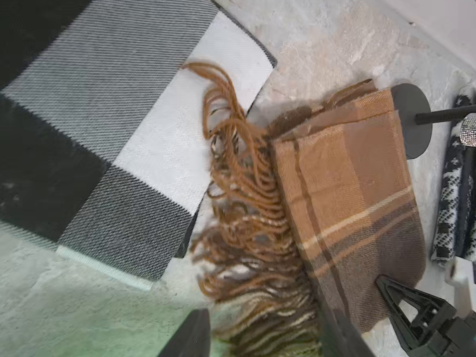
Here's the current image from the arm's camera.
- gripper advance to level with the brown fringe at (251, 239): 14.7 cm
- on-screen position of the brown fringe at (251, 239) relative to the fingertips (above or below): above
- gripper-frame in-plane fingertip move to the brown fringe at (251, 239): 2.1 cm left, 10.3 cm down
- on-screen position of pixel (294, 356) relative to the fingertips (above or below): below
